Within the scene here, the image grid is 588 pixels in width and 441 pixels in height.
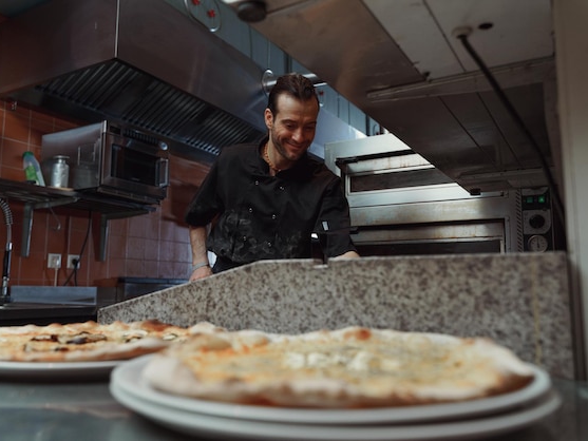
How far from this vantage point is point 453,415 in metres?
0.41

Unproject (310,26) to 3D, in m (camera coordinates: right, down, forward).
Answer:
(0.04, -0.42, 1.11)

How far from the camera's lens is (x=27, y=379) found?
694 mm

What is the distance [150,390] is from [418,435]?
0.79 feet

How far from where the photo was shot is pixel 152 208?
3840 mm

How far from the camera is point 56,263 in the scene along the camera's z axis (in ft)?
11.5

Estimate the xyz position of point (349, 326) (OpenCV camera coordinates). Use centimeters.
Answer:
(9, 18, 88)

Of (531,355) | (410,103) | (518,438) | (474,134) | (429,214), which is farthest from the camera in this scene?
(429,214)

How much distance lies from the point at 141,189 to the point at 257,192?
5.56 ft

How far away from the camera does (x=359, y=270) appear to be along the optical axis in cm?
87

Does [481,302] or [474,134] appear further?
[474,134]

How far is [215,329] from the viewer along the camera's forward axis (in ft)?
2.96

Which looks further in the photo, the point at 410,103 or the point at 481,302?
the point at 410,103

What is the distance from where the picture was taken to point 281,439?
40 cm

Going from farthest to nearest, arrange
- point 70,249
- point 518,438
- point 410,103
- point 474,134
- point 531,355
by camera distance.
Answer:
point 70,249 > point 474,134 > point 410,103 > point 531,355 > point 518,438

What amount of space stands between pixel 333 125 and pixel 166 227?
75.7 inches

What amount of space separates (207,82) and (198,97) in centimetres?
15

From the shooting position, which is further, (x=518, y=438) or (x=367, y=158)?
(x=367, y=158)

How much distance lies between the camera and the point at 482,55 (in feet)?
3.93

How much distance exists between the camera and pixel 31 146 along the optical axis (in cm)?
345

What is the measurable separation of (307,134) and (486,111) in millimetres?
645

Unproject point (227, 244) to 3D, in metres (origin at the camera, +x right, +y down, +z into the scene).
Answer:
(-0.25, 0.09, 1.97)

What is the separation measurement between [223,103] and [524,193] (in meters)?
2.04
